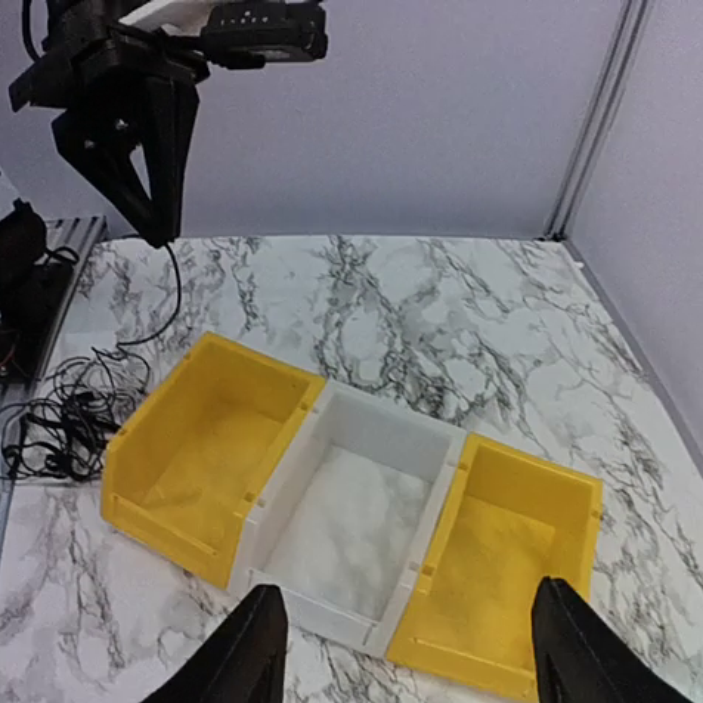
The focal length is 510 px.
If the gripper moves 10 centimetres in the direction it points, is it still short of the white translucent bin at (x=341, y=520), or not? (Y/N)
Y.

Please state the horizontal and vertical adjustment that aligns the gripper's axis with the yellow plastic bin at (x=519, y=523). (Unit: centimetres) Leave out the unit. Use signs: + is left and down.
-10.0, 23.7

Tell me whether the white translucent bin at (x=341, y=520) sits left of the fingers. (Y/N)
Y.

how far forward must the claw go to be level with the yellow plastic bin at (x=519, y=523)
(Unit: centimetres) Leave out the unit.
25.6

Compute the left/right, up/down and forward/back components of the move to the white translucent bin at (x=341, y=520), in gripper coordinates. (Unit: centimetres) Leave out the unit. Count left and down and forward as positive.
5.4, 21.6, 24.2

